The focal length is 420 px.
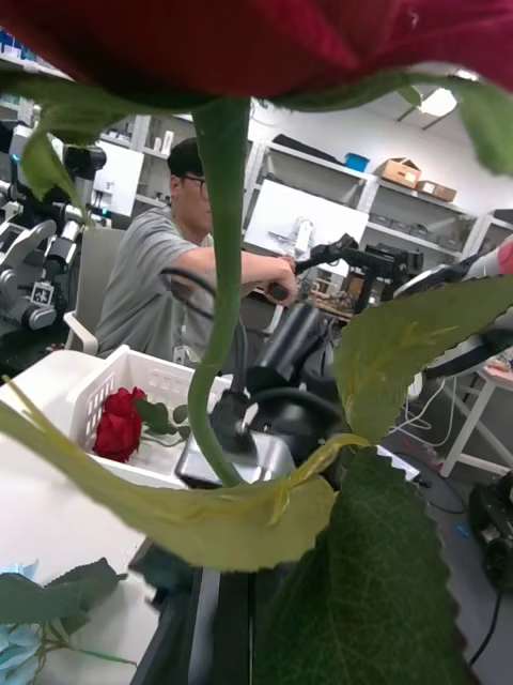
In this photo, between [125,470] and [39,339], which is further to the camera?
[39,339]

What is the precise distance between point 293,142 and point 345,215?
358.8cm

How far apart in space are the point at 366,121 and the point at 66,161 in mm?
4754

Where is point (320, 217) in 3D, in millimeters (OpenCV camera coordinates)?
(423, -802, 2687)

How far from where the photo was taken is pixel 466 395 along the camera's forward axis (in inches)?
162.22

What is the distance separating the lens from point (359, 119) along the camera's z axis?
5509mm

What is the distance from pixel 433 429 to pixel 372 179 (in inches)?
140.96

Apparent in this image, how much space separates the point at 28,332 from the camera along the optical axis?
2341 millimetres

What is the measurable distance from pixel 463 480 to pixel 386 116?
15.580 ft

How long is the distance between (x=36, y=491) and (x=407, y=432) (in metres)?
2.96

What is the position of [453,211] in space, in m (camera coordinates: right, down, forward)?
(2.580, -1.701, 5.387)

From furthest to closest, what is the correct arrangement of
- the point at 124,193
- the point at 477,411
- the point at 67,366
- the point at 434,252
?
the point at 434,252 → the point at 124,193 → the point at 477,411 → the point at 67,366

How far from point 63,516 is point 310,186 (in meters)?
5.75

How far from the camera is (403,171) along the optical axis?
5.28 m

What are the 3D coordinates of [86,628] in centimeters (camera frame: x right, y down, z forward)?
(-17.8, 30.2, 43.8)

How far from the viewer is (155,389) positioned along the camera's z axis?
0.87m

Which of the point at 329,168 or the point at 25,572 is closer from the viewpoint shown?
the point at 25,572

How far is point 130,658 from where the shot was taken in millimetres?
425

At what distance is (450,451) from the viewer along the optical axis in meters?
2.75

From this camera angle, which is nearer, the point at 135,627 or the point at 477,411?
the point at 135,627

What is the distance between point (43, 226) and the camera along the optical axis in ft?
6.77

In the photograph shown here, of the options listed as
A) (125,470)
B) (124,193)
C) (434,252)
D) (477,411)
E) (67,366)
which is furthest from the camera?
(434,252)

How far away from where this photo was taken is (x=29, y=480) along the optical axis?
60.6 cm
